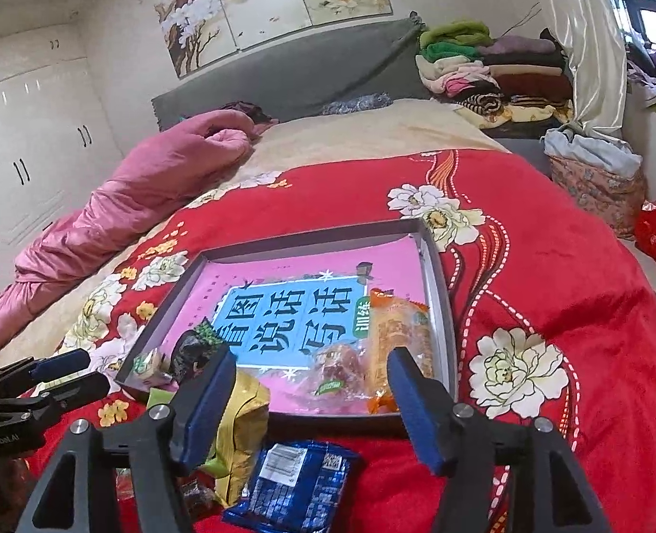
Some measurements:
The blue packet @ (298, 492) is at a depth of 5.0 inches.
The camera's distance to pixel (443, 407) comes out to 3.1 inches.
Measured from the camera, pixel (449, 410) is 3.0 inches away.
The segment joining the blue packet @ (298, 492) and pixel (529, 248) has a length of 11.7 inches.
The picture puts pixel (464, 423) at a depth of 2.7 inches.
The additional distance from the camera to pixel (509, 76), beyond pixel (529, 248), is 33.8 inches.
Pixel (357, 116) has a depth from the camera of 51.7 inches.
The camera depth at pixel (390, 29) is 57.9 inches.
